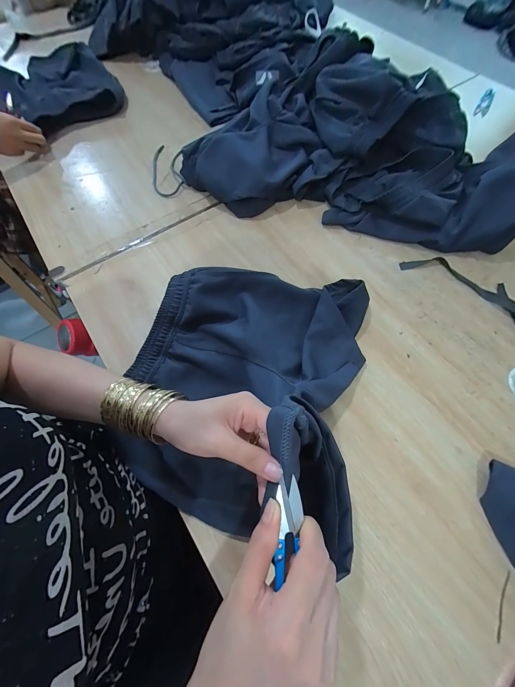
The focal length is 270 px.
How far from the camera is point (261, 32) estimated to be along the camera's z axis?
0.68 meters

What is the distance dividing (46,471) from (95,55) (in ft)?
3.99

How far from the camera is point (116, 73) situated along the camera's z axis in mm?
821

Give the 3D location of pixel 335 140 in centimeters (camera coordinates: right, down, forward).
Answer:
(15.4, -40.2, 52.8)

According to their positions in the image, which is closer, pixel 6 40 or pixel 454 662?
pixel 454 662

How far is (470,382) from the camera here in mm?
394

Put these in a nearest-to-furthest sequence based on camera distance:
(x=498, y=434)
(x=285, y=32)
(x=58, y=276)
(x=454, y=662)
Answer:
(x=454, y=662) → (x=498, y=434) → (x=58, y=276) → (x=285, y=32)

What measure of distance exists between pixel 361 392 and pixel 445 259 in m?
0.31

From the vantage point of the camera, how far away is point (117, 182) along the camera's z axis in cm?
60.0

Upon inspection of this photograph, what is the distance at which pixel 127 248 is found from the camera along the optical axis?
511 millimetres

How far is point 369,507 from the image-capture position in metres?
0.33

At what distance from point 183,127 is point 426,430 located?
884 mm

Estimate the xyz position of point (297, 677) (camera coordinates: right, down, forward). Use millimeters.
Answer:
(22, 184, 147)

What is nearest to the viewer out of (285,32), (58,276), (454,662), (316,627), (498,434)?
(316,627)

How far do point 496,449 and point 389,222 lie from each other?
40.1 centimetres

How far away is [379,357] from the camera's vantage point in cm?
41.0

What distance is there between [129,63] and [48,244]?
732 millimetres

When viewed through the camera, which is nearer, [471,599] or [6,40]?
[471,599]

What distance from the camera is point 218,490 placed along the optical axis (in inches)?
12.83

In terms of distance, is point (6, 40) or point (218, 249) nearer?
point (218, 249)

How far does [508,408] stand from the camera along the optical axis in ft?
1.24

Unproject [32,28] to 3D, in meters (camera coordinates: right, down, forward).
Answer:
(-0.712, -0.996, 0.846)

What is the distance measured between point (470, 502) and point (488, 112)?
2.954ft
